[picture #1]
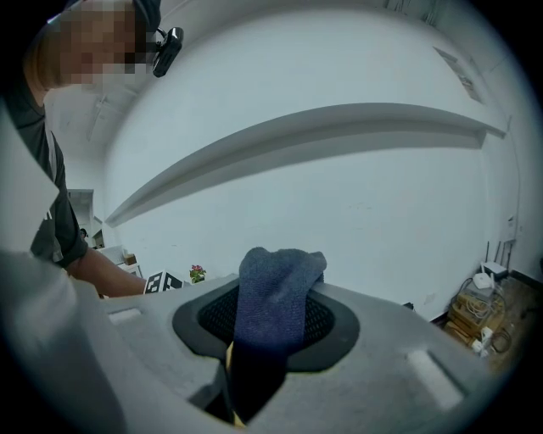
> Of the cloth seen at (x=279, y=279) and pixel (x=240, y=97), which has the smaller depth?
the cloth seen at (x=279, y=279)
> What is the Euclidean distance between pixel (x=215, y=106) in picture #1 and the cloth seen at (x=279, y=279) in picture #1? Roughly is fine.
31 inches
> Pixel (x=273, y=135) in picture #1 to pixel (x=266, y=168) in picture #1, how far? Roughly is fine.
7 inches
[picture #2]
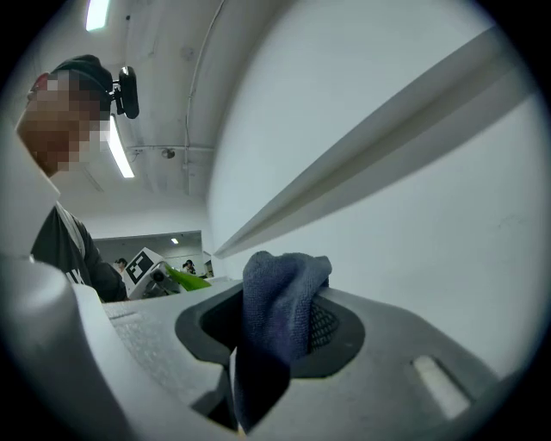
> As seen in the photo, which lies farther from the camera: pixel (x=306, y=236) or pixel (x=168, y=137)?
pixel (x=168, y=137)
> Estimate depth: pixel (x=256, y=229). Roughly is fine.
46 inches
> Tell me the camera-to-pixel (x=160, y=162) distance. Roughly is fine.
77 inches
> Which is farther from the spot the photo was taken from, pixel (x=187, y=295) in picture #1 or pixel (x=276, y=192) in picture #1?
pixel (x=276, y=192) in picture #1
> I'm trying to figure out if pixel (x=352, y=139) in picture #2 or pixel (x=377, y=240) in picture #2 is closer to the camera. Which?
pixel (x=352, y=139) in picture #2
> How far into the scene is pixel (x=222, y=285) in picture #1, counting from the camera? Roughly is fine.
3 inches
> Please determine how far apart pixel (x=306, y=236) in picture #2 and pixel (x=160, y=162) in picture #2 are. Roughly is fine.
116 inches
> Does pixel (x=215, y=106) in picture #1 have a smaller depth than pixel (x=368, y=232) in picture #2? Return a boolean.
false
